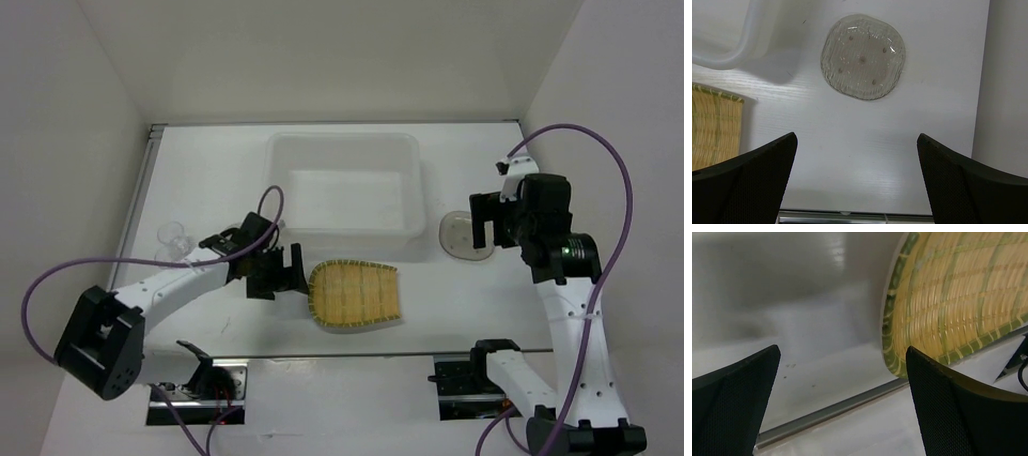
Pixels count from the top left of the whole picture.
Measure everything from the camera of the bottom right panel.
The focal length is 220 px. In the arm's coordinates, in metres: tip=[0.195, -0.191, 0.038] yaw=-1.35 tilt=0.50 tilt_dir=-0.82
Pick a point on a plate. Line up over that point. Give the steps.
Plate: pixel (961, 283)
Where the gripper would land: (825, 324)
Offset right in the picture ~ 0.131 m
Offset up in the picture ~ 0.013 m
Picture right, in the arm's axes = (cos(yaw), sin(yaw)) = (cos(-1.35), sin(-1.35)) = (0.219, -0.976)
Picture up, in the arm's axes = (-sin(yaw), cos(yaw)) = (0.976, 0.219)
Move = offset right * picture right + offset up * picture up = 0.131 * (0.219, -0.976) + 0.013 * (0.976, 0.219) = (0.041, -0.125) m
Goal = tip + move = (0.195, -0.191) + (0.041, -0.125) = (0.236, -0.316) m
Length of the move = sqrt(0.041**2 + (-0.125)**2) = 0.132 m
Lined up to begin with (within 0.02 m)? 0.132 >= 0.02, so no
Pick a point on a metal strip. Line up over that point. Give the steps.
Metal strip: pixel (828, 412)
Where the gripper would land: (825, 324)
Offset right in the picture ~ -0.004 m
Offset up in the picture ~ -0.124 m
Picture right, in the arm's axes = (cos(yaw), sin(yaw)) = (cos(-1.35), sin(-1.35)) = (0.219, -0.976)
Picture up, in the arm's axes = (-sin(yaw), cos(yaw)) = (0.976, 0.219)
Move = offset right * picture right + offset up * picture up = -0.004 * (0.219, -0.976) + (-0.124) * (0.976, 0.219) = (-0.122, -0.023) m
Goal = tip + move = (0.195, -0.191) + (-0.122, -0.023) = (0.073, -0.214) m
Length of the move = sqrt((-0.122)**2 + (-0.023)**2) = 0.124 m
Lined up to begin with (within 0.02 m)? 0.124 >= 0.02, so no
